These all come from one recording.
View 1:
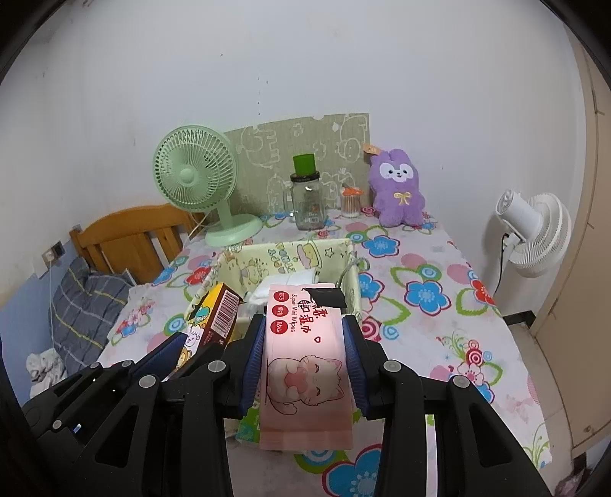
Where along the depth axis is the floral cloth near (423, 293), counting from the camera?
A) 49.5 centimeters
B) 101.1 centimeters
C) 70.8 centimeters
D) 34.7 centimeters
D) 34.7 centimeters
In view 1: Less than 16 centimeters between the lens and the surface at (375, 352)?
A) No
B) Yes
B) Yes
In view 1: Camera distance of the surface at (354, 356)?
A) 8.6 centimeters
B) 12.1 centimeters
A) 8.6 centimeters
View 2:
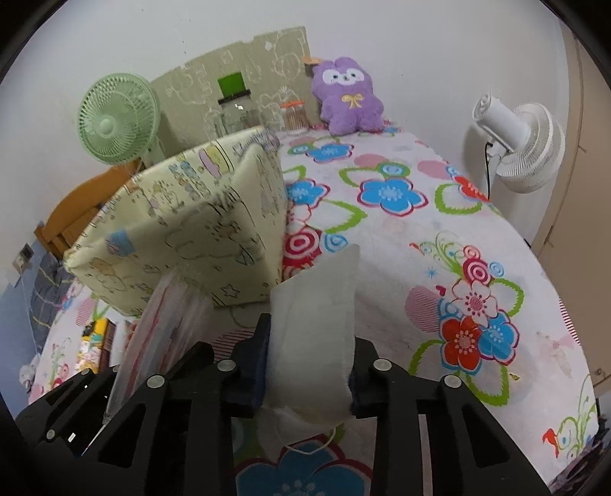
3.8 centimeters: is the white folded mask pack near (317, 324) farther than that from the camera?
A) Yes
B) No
A) Yes
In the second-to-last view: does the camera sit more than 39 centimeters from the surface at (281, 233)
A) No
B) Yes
B) Yes
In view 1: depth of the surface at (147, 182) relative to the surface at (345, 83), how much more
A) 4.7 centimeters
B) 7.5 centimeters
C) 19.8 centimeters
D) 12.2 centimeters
C) 19.8 centimeters
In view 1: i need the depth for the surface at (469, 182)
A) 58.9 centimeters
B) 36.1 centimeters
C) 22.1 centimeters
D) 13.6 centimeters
A) 58.9 centimeters
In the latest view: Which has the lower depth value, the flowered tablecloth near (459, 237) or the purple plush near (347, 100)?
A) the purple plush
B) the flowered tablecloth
B) the flowered tablecloth
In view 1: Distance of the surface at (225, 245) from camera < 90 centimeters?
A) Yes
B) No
A) Yes
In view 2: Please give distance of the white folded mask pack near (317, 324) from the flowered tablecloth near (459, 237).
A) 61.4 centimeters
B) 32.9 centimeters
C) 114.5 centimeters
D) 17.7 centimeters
D) 17.7 centimeters
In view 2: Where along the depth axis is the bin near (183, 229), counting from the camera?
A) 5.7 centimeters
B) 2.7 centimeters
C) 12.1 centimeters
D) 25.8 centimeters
C) 12.1 centimeters
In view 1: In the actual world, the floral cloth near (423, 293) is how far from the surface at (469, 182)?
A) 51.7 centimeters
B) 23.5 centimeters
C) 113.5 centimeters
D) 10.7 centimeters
A) 51.7 centimeters
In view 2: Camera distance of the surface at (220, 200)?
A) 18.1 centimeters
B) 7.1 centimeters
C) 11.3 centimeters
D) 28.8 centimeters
C) 11.3 centimeters
